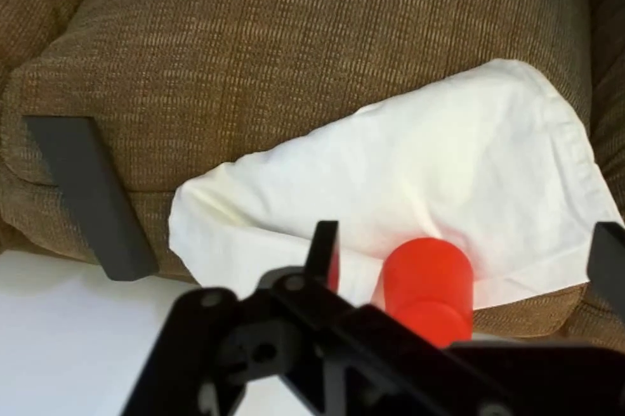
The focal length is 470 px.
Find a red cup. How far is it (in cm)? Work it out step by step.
Position in the image: (428, 276)
Edge pixels: (380, 290), (472, 293)
Size in the image = √((472 - 380)² + (293 - 290)²) = 92 px
Physical size ≈ 7.1 cm
Depth = focal length · physical size / size in the image = 470 · 7.1 / 92 = 36.3 cm
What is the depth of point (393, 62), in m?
0.379
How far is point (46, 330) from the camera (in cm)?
50.9
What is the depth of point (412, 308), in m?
0.323
